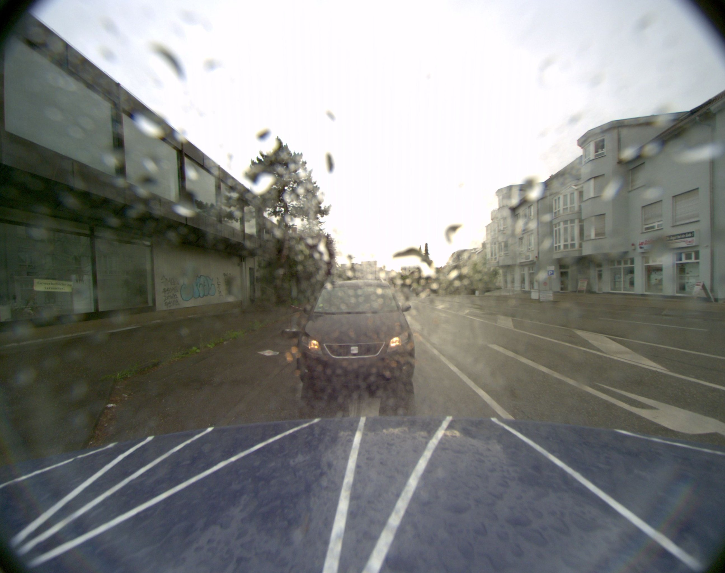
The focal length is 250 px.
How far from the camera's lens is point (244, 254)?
15.7 m

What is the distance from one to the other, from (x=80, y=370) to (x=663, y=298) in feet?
84.2

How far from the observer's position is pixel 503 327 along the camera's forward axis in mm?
9149

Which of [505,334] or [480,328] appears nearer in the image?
[505,334]

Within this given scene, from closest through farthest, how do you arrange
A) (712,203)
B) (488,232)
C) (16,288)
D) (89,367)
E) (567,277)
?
1. (89,367)
2. (16,288)
3. (712,203)
4. (567,277)
5. (488,232)

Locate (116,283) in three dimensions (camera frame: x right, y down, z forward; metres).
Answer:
(-9.93, -0.22, 10.21)

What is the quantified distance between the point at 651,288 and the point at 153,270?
27793 millimetres

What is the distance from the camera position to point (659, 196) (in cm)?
1529

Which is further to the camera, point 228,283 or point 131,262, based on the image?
point 228,283

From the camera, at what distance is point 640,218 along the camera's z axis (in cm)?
1666

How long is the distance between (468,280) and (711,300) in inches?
1442

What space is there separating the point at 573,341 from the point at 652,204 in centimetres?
1666

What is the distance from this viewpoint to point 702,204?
513 inches

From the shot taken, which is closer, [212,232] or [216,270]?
[212,232]

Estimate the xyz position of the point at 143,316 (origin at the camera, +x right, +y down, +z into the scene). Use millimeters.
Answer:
(-8192, 1013, 9447)

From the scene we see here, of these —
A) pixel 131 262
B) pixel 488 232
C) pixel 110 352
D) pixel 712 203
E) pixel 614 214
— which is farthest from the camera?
pixel 488 232

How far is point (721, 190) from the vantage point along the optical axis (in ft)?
40.4

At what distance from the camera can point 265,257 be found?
20593 millimetres

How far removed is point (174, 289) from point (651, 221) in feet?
88.9

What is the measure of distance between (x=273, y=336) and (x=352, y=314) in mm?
3596

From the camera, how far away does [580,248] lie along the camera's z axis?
801 inches

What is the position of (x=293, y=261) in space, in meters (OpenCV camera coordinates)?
(-6.11, -2.39, 22.06)

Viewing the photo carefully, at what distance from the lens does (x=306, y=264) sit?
73.8ft
